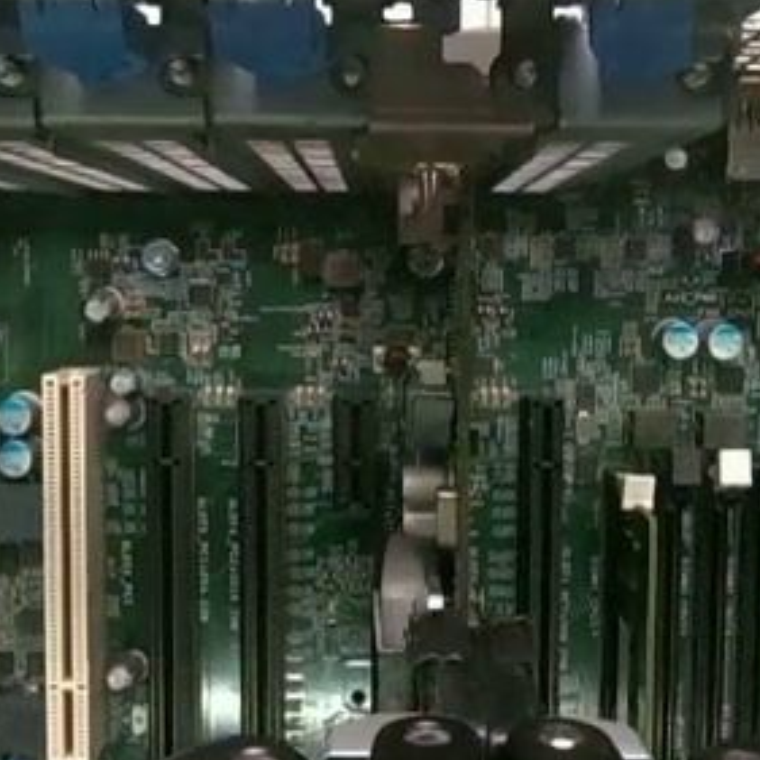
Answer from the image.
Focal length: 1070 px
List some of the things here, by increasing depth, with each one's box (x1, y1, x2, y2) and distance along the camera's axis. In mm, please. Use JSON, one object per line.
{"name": "black memory slot", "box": [517, 398, 565, 714], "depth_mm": 229}
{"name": "black memory slot", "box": [238, 395, 287, 736], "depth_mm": 229}
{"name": "blue silver capacitor", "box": [655, 319, 700, 362], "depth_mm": 230}
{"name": "blue silver capacitor", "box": [698, 319, 746, 362], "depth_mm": 231}
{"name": "black memory slot", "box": [684, 487, 733, 752], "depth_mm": 236}
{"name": "black memory slot", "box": [146, 395, 203, 757], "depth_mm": 237}

